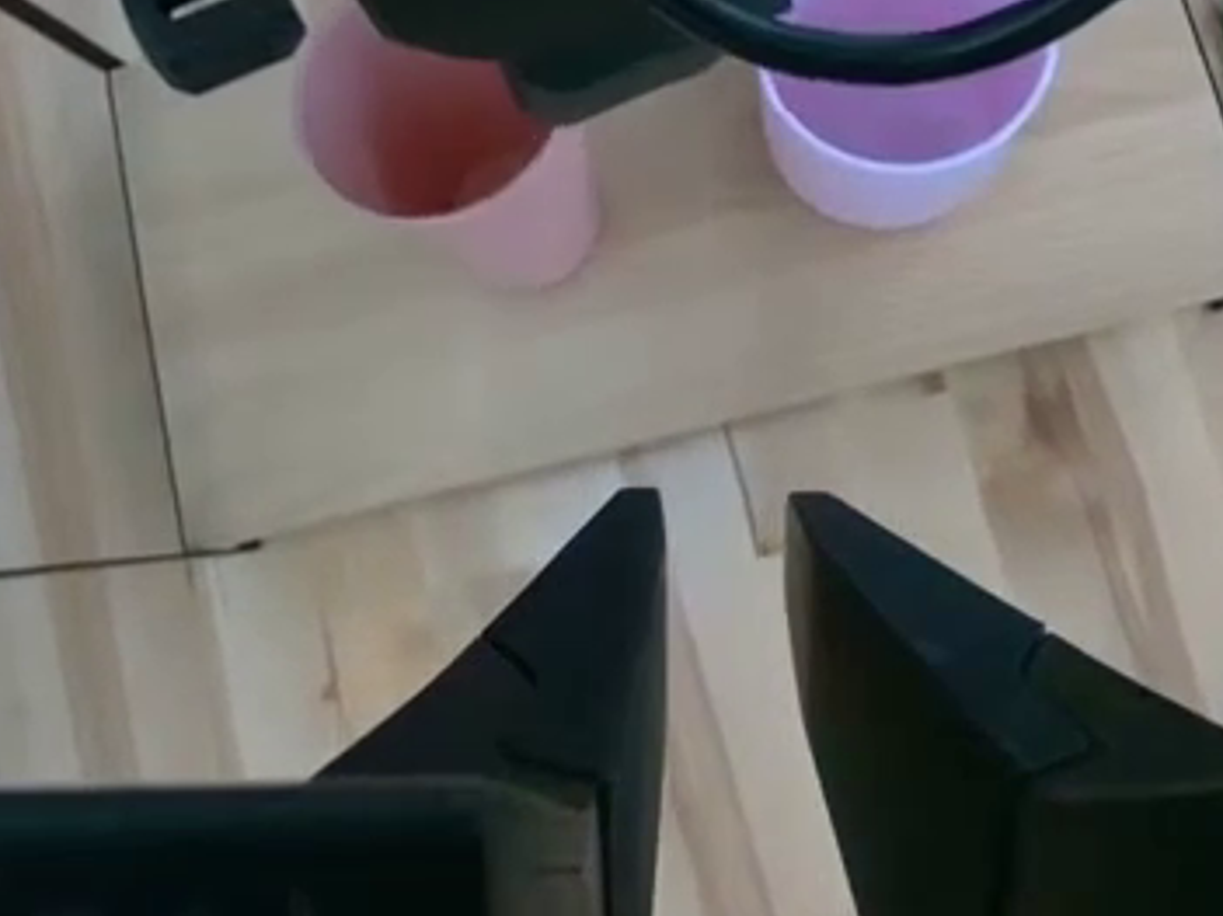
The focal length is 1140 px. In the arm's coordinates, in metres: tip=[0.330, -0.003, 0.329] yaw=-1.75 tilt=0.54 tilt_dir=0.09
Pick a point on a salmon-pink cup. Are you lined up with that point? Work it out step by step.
Salmon-pink cup: pixel (447, 148)
Spot straight below the gripper: (808, 535)
Offset right in the picture: about -0.111 m
Offset up in the picture: about 0.122 m
Picture right, in the arm's axes = (cos(yaw), sin(yaw)) = (cos(-1.75), sin(-1.75)) = (-0.178, -0.984)
Picture up, in the arm's axes = (-sin(yaw), cos(yaw)) = (0.984, -0.178)
Move = offset right * picture right + offset up * picture up = -0.111 * (-0.178, -0.984) + 0.122 * (0.984, -0.178) = (0.140, 0.088) m
Goal = tip + move = (0.330, -0.003) + (0.140, 0.088) = (0.470, 0.085) m
Length of the move = sqrt(0.140^2 + 0.088^2) = 0.165 m
Lined up (within 0.02 m)? 0.165 >= 0.02, so no
